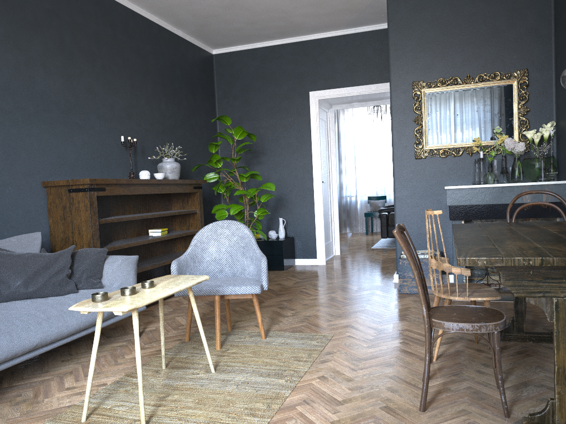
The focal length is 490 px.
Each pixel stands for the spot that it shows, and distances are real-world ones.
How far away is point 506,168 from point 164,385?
357 centimetres

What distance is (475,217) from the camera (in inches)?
168

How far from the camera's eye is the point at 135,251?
4918 mm

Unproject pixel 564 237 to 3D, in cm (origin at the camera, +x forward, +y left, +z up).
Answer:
(226, -130, -8)

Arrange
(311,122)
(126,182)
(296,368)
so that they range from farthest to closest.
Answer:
(311,122), (126,182), (296,368)

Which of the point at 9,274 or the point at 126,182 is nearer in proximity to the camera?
the point at 9,274

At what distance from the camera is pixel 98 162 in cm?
450

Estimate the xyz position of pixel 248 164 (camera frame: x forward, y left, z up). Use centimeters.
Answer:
(676, 48, 76)

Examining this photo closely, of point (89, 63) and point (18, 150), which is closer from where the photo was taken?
point (18, 150)

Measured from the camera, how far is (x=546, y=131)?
14.3 feet

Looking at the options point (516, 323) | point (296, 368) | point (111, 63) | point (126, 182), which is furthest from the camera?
point (111, 63)

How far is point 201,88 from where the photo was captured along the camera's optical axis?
254 inches

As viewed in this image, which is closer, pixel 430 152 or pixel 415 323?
pixel 415 323

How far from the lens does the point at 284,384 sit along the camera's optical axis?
8.30 ft

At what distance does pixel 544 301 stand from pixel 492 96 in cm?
333

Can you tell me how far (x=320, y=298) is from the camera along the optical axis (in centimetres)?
448

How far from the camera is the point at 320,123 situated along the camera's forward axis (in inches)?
268

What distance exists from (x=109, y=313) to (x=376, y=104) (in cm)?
517

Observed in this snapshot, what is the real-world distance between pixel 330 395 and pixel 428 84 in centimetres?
351

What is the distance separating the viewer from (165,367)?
285 cm

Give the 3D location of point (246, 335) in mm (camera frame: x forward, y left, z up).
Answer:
(3435, 258, -811)

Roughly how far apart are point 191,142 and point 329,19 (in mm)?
2225

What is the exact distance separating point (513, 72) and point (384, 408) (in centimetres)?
372
